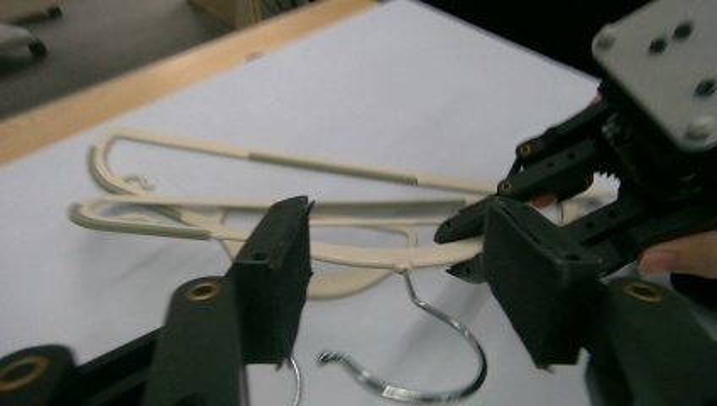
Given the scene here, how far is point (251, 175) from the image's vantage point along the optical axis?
31.1cm

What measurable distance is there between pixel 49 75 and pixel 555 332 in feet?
6.047

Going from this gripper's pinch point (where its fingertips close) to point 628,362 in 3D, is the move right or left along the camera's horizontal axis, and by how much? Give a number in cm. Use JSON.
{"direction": "right", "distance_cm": 3.0}

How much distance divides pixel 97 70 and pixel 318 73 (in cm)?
144.1

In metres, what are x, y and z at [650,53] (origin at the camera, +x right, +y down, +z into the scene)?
(0.107, -0.055, 0.134)

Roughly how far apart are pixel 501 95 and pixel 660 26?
28.1cm

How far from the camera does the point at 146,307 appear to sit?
235mm

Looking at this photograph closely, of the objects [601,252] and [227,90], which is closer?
[601,252]

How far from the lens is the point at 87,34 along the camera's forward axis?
1.566 meters

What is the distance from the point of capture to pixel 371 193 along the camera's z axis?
1.005 feet

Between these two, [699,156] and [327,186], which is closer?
[699,156]

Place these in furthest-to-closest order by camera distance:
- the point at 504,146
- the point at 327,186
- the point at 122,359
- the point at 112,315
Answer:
the point at 504,146 > the point at 327,186 > the point at 112,315 > the point at 122,359

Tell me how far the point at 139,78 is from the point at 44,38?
1.625 meters

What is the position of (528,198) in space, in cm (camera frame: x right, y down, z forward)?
(9.2, -0.2, 19.9)

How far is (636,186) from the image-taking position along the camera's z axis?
6.34 inches

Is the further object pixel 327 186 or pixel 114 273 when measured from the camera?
pixel 327 186

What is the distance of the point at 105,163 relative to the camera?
30.9 centimetres

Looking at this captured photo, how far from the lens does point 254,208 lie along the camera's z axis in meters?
0.289

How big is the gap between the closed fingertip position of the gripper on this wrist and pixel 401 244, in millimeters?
166

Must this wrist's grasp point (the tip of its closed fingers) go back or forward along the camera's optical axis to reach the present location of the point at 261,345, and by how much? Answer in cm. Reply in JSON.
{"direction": "back", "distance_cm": 3.8}

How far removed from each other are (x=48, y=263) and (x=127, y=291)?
64mm

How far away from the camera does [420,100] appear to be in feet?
1.281

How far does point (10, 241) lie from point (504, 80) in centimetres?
47.8

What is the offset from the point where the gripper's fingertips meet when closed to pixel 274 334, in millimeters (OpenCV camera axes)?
(-27, 19, -39)

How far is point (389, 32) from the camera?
47.9 cm

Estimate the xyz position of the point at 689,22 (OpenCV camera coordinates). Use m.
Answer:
(0.115, -0.063, 0.127)

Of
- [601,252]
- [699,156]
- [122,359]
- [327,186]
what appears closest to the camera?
[122,359]
